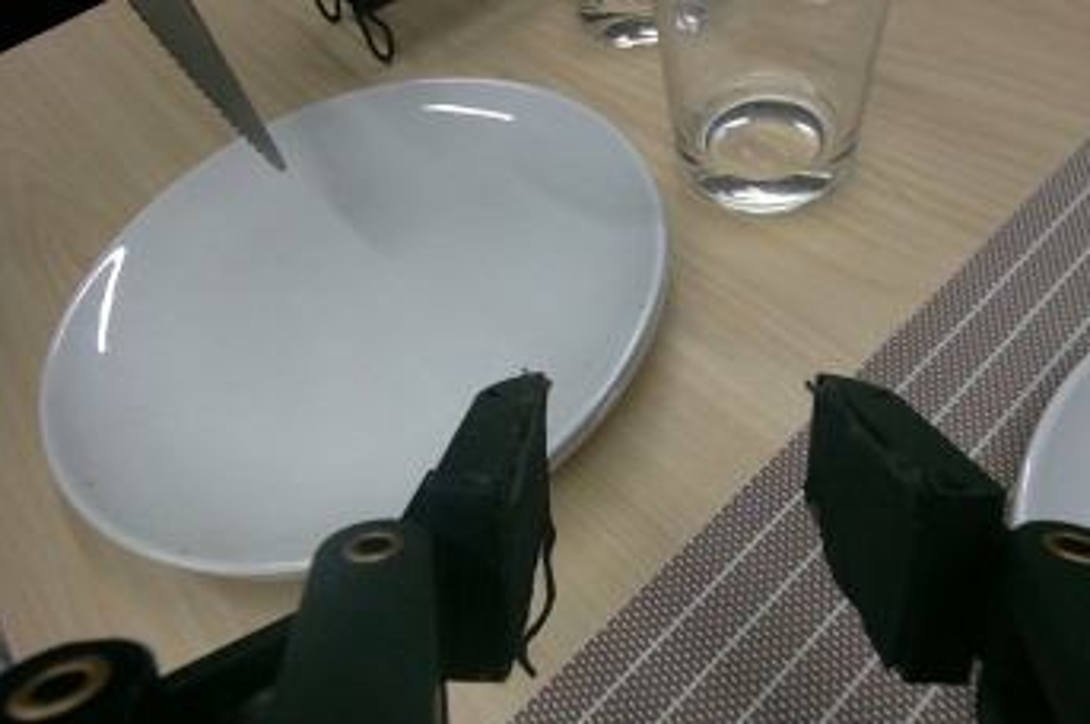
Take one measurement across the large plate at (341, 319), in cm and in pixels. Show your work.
Actual size ~ 19.7 cm
Edge pixels: (47, 450), (655, 192)
Size in pixels = sqrt((655 - 47)**2 + (450 - 192)**2) = 660 px
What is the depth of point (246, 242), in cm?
26.3
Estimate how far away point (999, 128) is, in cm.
24.8
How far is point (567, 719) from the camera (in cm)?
16.1
